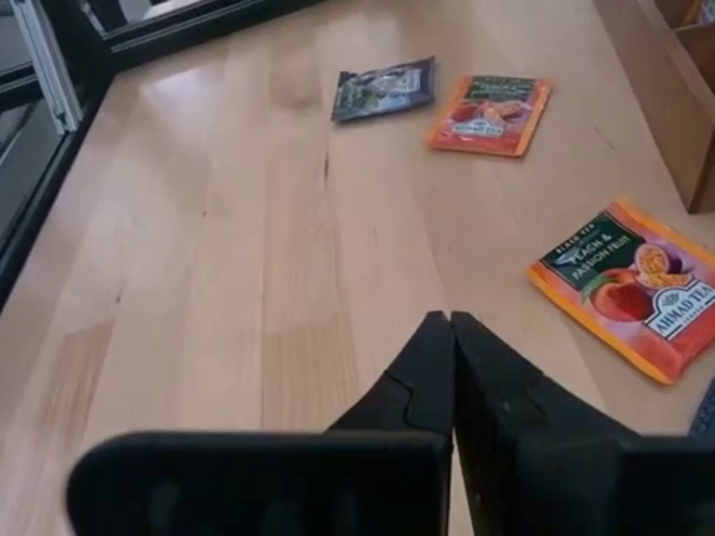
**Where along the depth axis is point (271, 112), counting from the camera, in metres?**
0.395 meters.

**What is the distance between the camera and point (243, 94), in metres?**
0.430 meters.

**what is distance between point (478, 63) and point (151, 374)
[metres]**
0.299 meters.

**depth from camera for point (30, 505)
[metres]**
0.227 meters.

